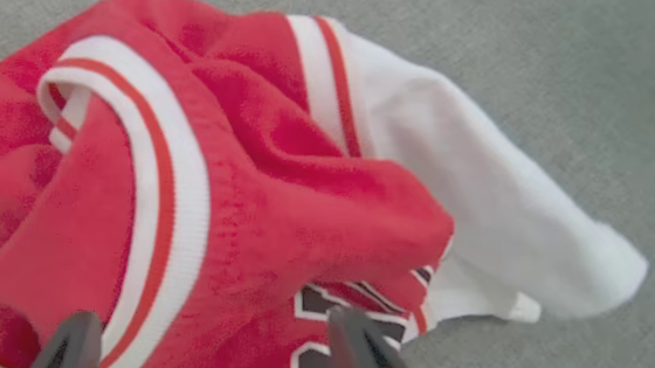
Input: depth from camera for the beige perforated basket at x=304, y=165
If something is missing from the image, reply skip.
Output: skip
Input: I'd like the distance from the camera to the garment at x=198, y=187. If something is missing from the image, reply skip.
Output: Roughly 5 in.
